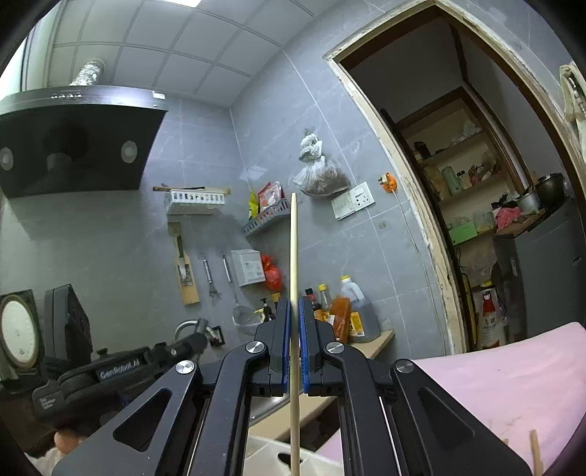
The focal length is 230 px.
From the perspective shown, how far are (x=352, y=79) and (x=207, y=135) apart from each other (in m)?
0.866

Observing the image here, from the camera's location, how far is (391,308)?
733 millimetres

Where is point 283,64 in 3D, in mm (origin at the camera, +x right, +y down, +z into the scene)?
(-40, -1034, 994)

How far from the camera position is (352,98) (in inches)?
30.26

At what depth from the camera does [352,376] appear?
6.4cm

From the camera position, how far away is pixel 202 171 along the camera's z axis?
3.485 ft

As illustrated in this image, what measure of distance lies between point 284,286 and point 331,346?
39.83 inches

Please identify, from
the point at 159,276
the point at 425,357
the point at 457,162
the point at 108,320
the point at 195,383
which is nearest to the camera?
the point at 195,383

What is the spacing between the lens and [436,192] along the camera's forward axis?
159.9 centimetres

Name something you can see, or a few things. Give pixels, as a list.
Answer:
- chopstick (293, 256)
- white holder (275, 461)
- table (513, 366)

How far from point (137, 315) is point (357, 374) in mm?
843

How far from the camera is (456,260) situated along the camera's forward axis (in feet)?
3.934

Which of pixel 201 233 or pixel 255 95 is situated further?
pixel 255 95

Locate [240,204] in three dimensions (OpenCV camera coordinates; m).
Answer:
(-0.264, -0.213, 1.165)

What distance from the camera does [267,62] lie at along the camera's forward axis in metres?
1.083

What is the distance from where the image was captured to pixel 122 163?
60.8 cm

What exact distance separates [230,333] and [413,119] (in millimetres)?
2171

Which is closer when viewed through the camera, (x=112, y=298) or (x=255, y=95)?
(x=112, y=298)
